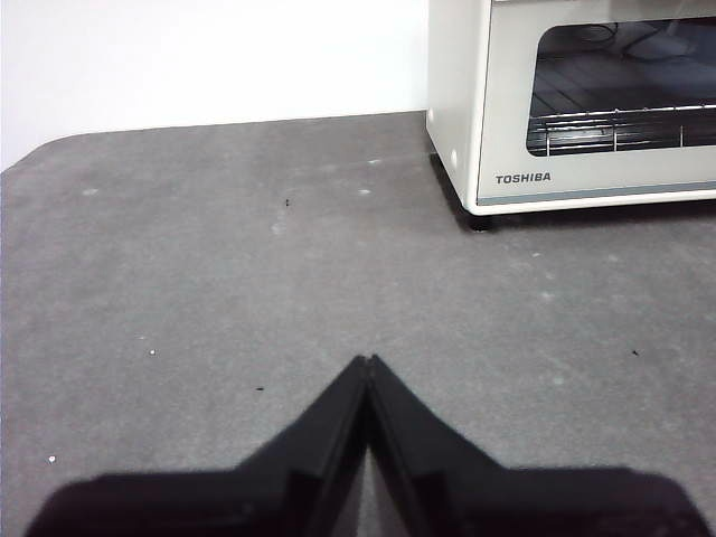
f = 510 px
The camera's distance to pixel <493, 350> is greater than its distance to pixel <464, 491> by 0.248 meters.
Of pixel <411, 172> and pixel <227, 356>, the one with the larger depth is pixel <411, 172>.
The distance from pixel <227, 356> to pixel <493, 350> is 0.160 meters.
Seen from the camera, pixel <671, 402> lies at a depth of 0.263 meters.
